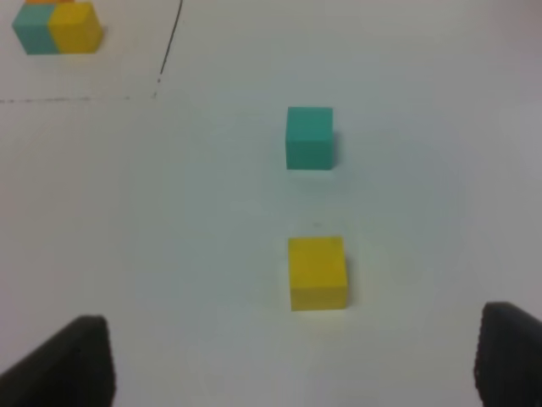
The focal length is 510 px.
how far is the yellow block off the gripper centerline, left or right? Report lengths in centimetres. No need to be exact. 3 right
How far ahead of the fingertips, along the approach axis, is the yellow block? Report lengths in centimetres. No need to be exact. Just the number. 21
